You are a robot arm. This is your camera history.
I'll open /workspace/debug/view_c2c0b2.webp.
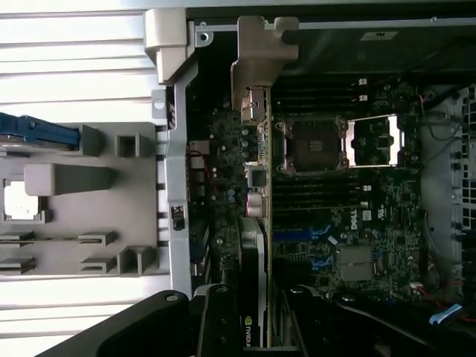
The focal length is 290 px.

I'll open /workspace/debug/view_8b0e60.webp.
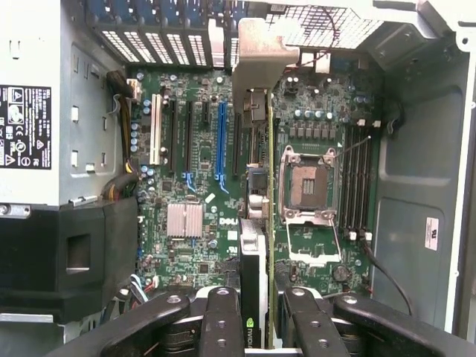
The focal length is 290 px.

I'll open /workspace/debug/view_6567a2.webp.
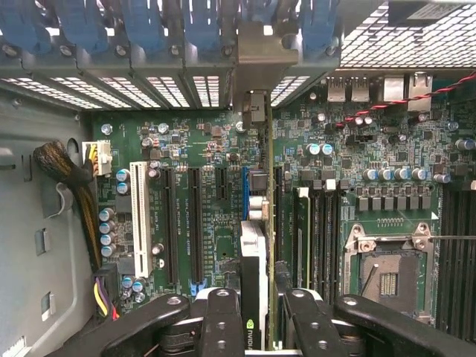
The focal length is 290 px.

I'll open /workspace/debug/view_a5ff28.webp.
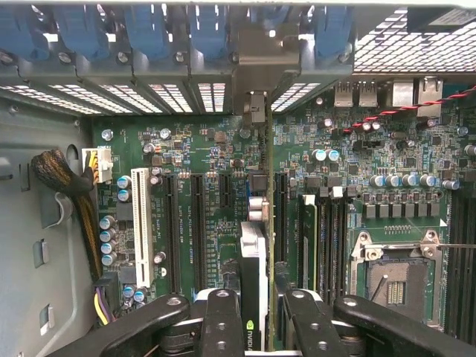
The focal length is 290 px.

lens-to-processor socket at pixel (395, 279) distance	234 mm
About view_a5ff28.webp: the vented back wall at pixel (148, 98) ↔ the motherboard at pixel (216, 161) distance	81 mm
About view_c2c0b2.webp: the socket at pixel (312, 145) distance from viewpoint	385 mm
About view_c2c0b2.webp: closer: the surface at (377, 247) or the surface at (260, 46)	the surface at (260, 46)
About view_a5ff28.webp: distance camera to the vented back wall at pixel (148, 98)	148 mm
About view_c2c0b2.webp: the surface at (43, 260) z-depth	396 mm
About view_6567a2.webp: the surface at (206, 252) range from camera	231 mm
